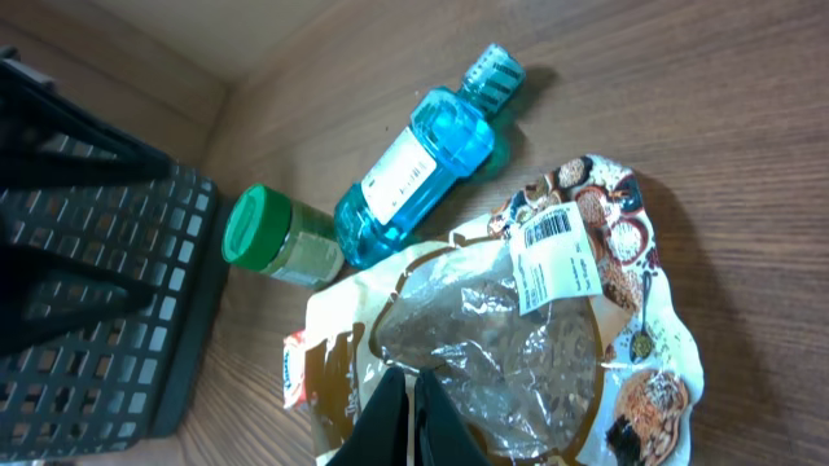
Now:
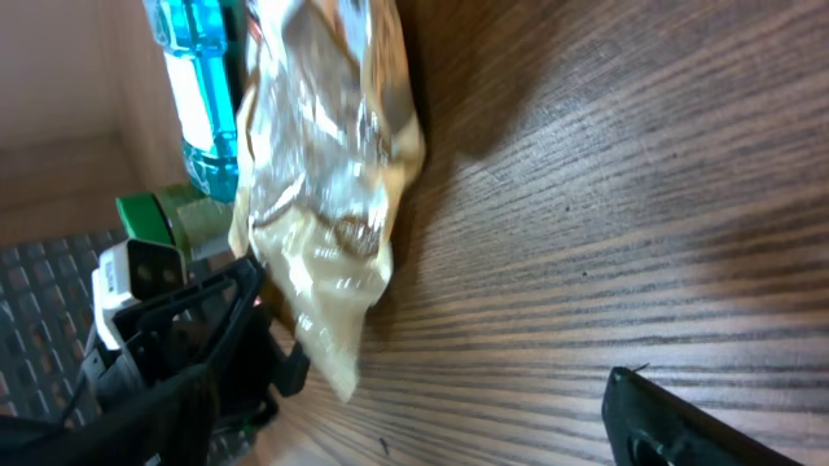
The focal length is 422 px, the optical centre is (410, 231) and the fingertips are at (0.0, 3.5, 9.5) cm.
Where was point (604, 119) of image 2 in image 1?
out of view
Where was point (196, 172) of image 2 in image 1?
[352, 225]
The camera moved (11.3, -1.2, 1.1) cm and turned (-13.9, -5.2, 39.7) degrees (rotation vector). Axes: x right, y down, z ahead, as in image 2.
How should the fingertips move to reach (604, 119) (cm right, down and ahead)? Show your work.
Match in image 1: out of view, so can't triangulate
Depth ~ 10.4 cm
Right of the camera = (x - centre x) * depth / focal length = (604 - 410) * 10.4 / 422 = 4.8 cm
Down from the camera = (y - centre y) * depth / focal length = (119 - 231) * 10.4 / 422 = -2.8 cm
From the fingertips = (right, down, depth) - fingertips = (4.8, -2.8, 10.4) - (0.0, 3.5, 9.5) = (4.8, -6.3, 0.9) cm
Is that point where the fingertips would close? no
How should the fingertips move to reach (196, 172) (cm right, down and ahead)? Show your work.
Match in image 1: (352, 225)
Lens distortion: small
Without the rotation = (352, 225) rotated by (13.9, 5.2, -39.7) degrees = (362, 156)
Shift in x = 362 - 196 = 166 px
Pixels from centre = 362 - 410 = -48 px
Depth = (focal length * move right - pixels from centre * move ahead) / shift = (422 * 11.3 - (-48) * 1.1) / 166 = (4768.6 - (-52.8)) / 166 = 4821.4 / 166 = 29.0 cm
Right of the camera ~ -14.9 cm
Down from the camera ~ -4.1 cm
From the fingertips = (right, down, depth) - fingertips = (-14.9, -4.1, 29.0) - (0.0, 3.5, 9.5) = (-14.9, -7.6, 19.5) cm
Is that point where the fingertips would close? no
